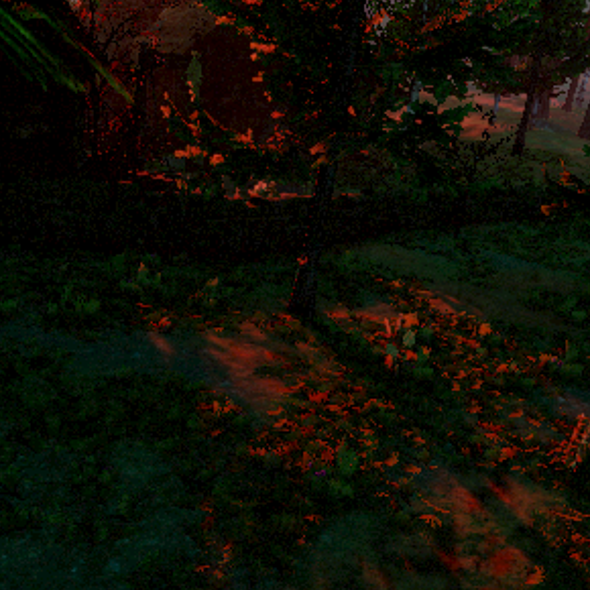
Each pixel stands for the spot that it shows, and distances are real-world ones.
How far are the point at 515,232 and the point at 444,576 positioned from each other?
1573cm

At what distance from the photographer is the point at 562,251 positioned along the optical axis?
18.1m

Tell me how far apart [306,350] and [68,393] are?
11.4 ft

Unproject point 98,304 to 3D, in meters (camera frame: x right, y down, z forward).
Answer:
(-2.80, 0.15, 9.13)

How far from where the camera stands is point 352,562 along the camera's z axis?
533 cm

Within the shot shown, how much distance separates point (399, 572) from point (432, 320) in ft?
20.7

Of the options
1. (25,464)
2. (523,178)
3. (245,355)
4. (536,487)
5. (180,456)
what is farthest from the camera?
(523,178)

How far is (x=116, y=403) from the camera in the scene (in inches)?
274

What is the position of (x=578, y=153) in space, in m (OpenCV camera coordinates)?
(16.06, -7.88, 38.61)

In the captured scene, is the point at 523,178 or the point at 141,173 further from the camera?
the point at 523,178

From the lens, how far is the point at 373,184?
85.1 feet

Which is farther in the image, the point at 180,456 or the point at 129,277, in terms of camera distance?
the point at 129,277

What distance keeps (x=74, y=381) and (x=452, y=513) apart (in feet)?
14.3

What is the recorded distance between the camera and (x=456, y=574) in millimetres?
5488

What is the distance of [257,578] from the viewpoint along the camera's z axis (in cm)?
489

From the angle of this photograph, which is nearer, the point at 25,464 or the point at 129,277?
the point at 25,464

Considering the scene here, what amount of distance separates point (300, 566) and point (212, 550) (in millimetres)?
726

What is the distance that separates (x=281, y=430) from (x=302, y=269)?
373 centimetres

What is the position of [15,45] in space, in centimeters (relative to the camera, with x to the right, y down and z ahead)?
(-50, -44, 118)

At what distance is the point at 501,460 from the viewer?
720cm

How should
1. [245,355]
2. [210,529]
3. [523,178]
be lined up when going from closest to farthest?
[210,529], [245,355], [523,178]

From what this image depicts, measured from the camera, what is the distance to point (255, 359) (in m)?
8.60

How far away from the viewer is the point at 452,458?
707 cm
